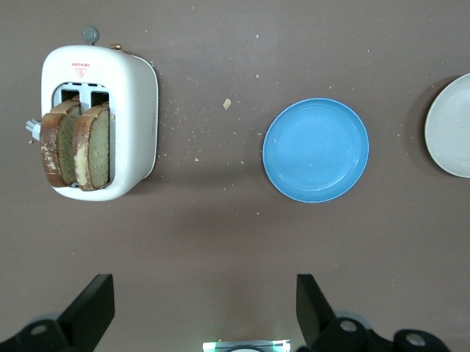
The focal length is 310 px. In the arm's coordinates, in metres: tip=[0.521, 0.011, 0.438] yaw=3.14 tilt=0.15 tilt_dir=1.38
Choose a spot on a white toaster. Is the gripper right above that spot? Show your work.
White toaster: at (131, 119)
Where the gripper would land: (226, 140)
Error right in the picture ≈ -0.127 m
Error up in the picture ≈ 0.059 m
Picture right, in the arm's axes = (cos(yaw), sin(yaw)) = (cos(3.14), sin(3.14)) = (-1.000, 0.002)
Picture up, in the arm's axes = (-sin(yaw), cos(yaw)) = (-0.002, -1.000)
Move = error right × picture right + error up × picture up = -0.127 × (-1.000, 0.002) + 0.059 × (-0.002, -1.000) = (0.127, -0.059) m
Goal = tip + move = (0.521, 0.011) + (0.127, -0.059) = (0.648, -0.048) m
Distance to move = √(0.127² + (-0.059)²) = 0.140 m
Lined up (within 0.02 m)? 0.140 ≥ 0.02, so no
